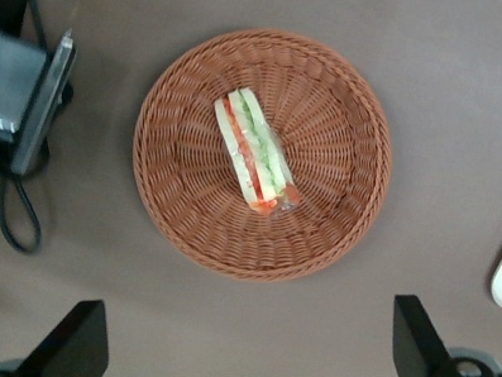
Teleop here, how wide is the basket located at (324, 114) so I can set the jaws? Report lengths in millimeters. 292 millimeters
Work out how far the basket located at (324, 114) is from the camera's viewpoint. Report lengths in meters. 0.595 meters
